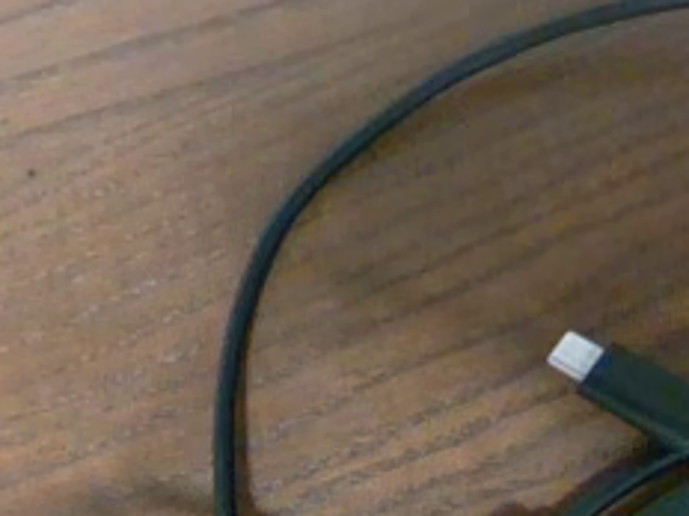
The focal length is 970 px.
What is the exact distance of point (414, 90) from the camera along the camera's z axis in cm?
21.6

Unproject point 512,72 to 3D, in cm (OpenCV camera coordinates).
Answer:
(3.3, -3.8, 21.5)

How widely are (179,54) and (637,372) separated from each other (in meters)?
0.125

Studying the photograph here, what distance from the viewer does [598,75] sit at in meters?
0.210

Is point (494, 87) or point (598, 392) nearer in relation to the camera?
point (598, 392)

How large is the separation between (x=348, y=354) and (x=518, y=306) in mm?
34

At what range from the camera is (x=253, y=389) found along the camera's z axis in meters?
0.207

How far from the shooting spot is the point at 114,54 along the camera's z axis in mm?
239

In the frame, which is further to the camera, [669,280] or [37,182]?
[37,182]

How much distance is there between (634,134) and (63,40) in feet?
0.448

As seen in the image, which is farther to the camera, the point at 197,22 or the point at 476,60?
the point at 197,22

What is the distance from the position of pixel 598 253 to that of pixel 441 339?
3.3 centimetres

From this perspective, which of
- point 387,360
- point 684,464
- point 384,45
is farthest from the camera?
point 384,45

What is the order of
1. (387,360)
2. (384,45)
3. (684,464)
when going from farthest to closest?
(384,45) > (387,360) > (684,464)

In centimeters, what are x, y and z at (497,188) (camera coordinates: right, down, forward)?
(2.9, -1.4, 20.8)

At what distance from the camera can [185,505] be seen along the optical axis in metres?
0.202

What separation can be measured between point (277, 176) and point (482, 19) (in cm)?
5.4

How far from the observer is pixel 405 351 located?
20.2cm

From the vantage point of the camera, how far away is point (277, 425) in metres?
0.203

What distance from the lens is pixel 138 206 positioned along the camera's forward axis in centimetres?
22.6

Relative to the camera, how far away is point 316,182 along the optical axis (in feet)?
0.707

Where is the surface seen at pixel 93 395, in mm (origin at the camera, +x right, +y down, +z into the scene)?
(-57, 32, 214)

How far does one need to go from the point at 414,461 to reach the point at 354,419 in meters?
0.014
